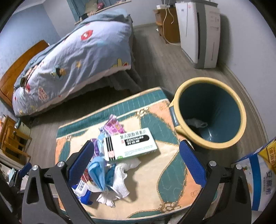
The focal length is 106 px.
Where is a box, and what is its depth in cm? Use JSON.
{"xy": [131, 144], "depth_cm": 25.6}
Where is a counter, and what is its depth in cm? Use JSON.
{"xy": [148, 182], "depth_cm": 22.3}
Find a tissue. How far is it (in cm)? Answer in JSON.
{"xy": [119, 182], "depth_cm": 19.6}
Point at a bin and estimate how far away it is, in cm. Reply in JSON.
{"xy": [210, 114], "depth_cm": 40.6}
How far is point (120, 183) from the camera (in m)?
0.194
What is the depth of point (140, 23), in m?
2.046
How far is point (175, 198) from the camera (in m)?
0.179
